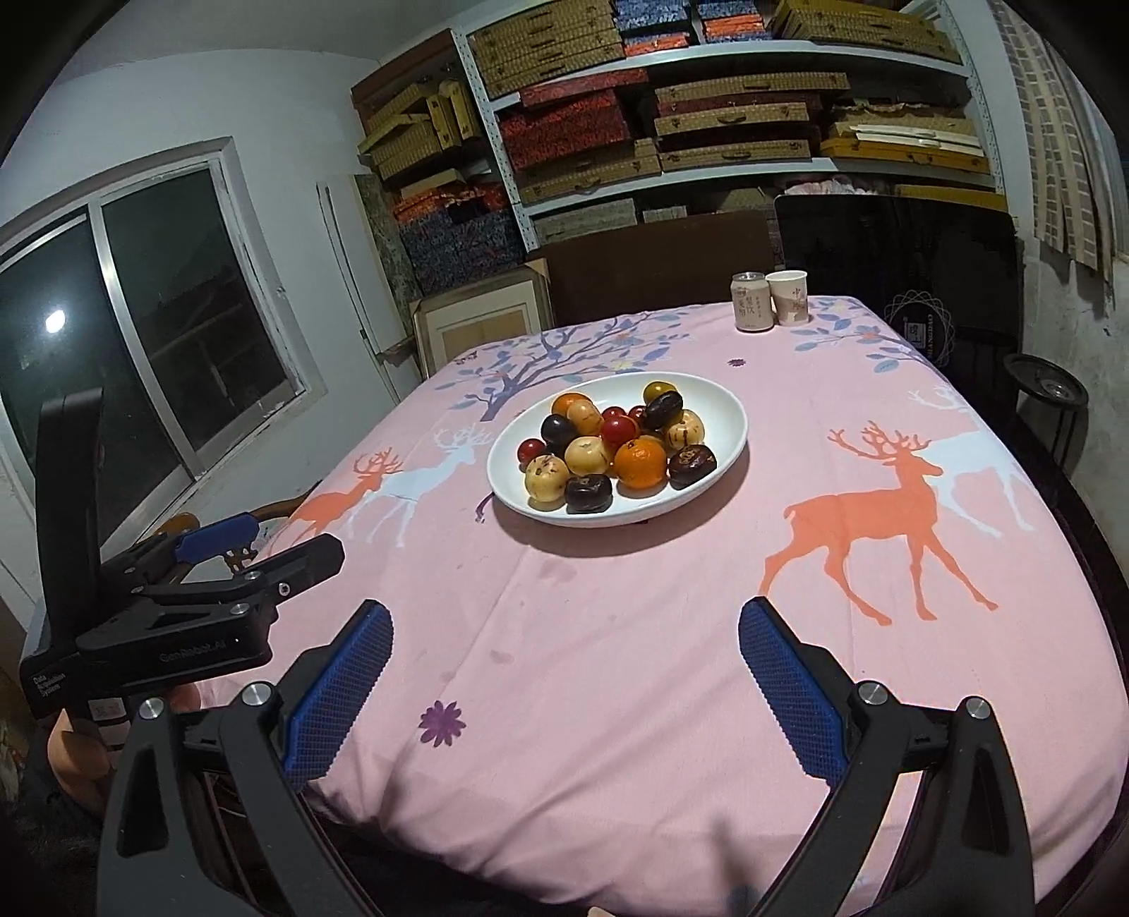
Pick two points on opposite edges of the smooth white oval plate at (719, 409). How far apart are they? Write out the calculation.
Actual size ≈ 25.3 cm
Opposite edges: (489, 484), (746, 416)
Size in pixels = √((746 − 489)² + (484 − 416)²) = 266 px
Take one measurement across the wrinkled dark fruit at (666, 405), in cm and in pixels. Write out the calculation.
Actual size ≈ 4.6 cm
Opposite edges: (642, 425), (681, 395)
Size in pixels = √((681 − 642)² + (425 − 395)²) = 49 px
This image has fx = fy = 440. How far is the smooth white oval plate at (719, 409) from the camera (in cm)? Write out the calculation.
Distance = focal length × actual size ÷ size in pixels = 440 × 25.3 ÷ 266 = 41.8 cm
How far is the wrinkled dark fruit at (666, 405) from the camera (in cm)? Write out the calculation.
Distance = focal length × actual size ÷ size in pixels = 440 × 4.6 ÷ 49 = 41.3 cm
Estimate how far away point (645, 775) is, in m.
0.184
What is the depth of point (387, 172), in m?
1.453
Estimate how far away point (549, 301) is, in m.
1.551
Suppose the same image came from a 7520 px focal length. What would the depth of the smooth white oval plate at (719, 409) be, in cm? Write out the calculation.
Distance = focal length × actual size ÷ size in pixels = 7520 × 25.3 ÷ 266 = 715.2 cm
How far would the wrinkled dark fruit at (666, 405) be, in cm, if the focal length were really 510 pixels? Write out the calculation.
Distance = focal length × actual size ÷ size in pixels = 510 × 4.6 ÷ 49 = 47.9 cm
